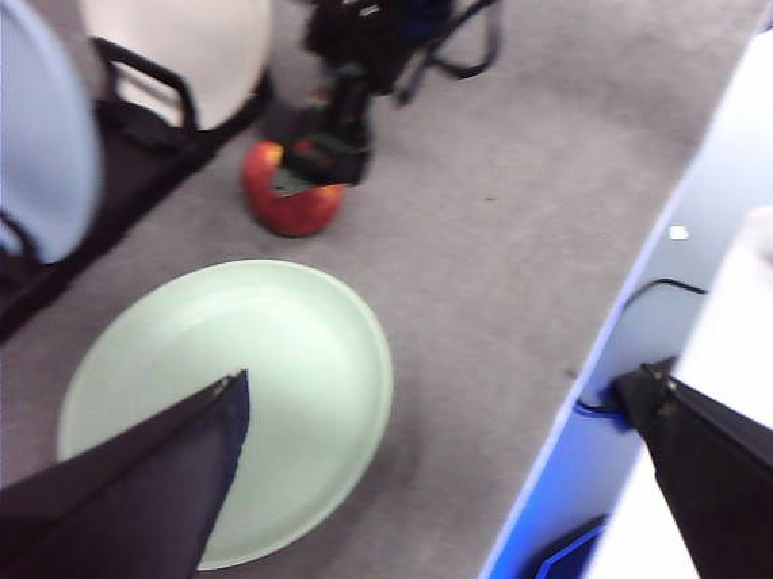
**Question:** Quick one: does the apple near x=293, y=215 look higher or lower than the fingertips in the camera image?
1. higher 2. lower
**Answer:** 1.

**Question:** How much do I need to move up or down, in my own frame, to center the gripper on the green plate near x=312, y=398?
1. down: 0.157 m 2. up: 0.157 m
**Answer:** 1.

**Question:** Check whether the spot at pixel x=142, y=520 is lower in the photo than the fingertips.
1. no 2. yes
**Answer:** 2.

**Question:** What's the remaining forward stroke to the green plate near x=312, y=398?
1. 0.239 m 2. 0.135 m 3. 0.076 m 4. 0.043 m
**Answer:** 1.

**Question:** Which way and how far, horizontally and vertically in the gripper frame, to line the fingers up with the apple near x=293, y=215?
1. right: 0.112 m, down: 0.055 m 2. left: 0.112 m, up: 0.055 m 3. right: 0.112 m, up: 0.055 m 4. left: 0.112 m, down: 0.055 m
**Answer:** 4.

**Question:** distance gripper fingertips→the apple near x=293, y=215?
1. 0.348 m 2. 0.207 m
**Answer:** 1.

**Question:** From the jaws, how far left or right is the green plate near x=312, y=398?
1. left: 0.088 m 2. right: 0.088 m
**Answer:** 1.

